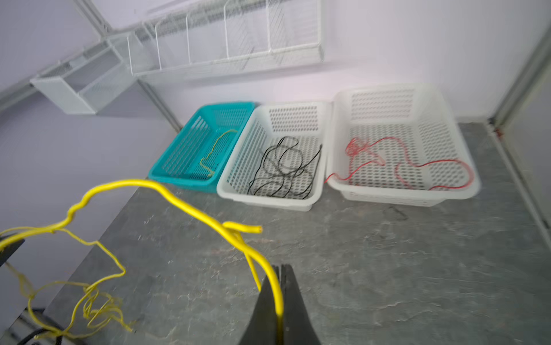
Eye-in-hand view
Between pixel [248, 287] and pixel [54, 268], the one lying at greater depth is pixel [54, 268].
Pixel [114, 235] appears at a camera distance of 62 cm.
In camera coordinates, pixel [488, 137] has a depth of 50 cm.
From the look of it, pixel [308, 199] is 40 cm from the camera.
